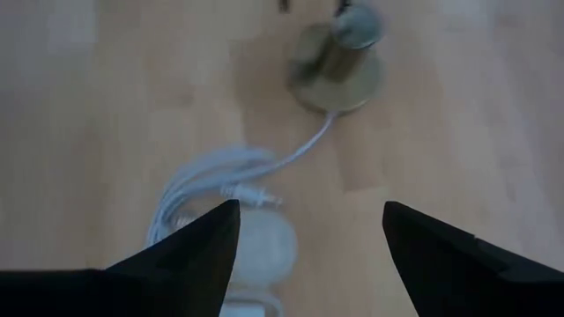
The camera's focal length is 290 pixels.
I want to know how far the small frosted-white lightbulb at (x=262, y=249) is from the camera. Measure in cm. Reply in plain English.
The distance between the lens and the small frosted-white lightbulb at (x=262, y=249) is 25.4 cm.

Distance from the small frosted-white lightbulb at (x=262, y=249) to the spot at pixel (x=206, y=22) in cm? Reply in plain English.
From the spot at pixel (x=206, y=22) to the small frosted-white lightbulb at (x=262, y=249) it is 23.0 cm.

What is the Euclidean distance between the spot at pixel (x=455, y=126) and the spot at pixel (x=519, y=178) in cm? Reply in plain English.
The direct distance between the spot at pixel (x=455, y=126) and the spot at pixel (x=519, y=178) works out to 8.5 cm.

How far from the camera would you say the spot at pixel (x=519, y=178) is in cm? Reply in plain English.
The z-distance from the camera to the spot at pixel (x=519, y=178) is 29.3 cm.

For my depth test, please say which of the spot at pixel (x=455, y=126) and the spot at pixel (x=299, y=280) is the farther object. Reply in plain English.
From the camera's viewpoint, the farther of the spot at pixel (x=455, y=126) and the spot at pixel (x=299, y=280) is the spot at pixel (x=455, y=126).

How far away from the viewer does the spot at pixel (x=395, y=242) sit in cm? Reply in plain English.
Along the camera's viewing axis, the spot at pixel (x=395, y=242) is 9.6 cm out.

How far back from the lens is the spot at pixel (x=380, y=255) in cm? Reply in plain English.
The spot at pixel (x=380, y=255) lies at roughly 26.4 cm from the camera.

please estimate depth for the spot at pixel (x=473, y=182)
Measure in cm. Reply in plain English.
In camera coordinates, the spot at pixel (x=473, y=182) has a depth of 28.7 cm.

